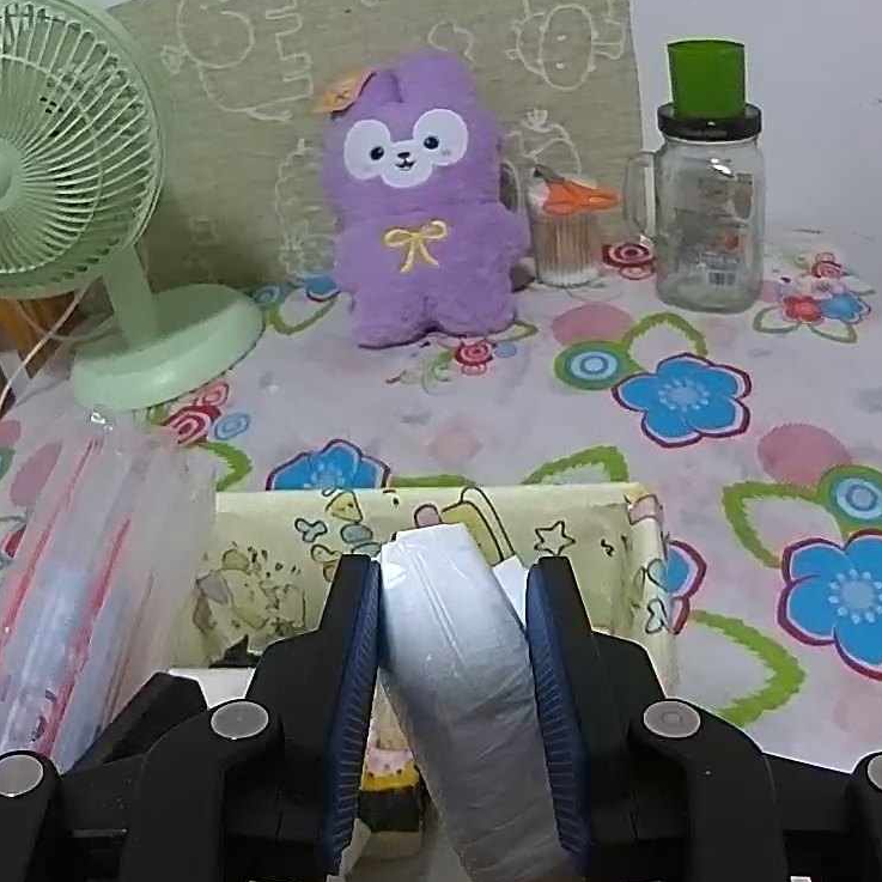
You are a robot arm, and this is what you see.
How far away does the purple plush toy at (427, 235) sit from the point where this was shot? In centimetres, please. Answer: around 50.9 centimeters
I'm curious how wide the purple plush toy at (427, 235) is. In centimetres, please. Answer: around 12.3 centimeters
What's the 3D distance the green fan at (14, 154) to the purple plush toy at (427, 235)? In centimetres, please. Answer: around 28.5 centimeters
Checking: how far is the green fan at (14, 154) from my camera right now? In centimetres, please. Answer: around 37.7 centimeters
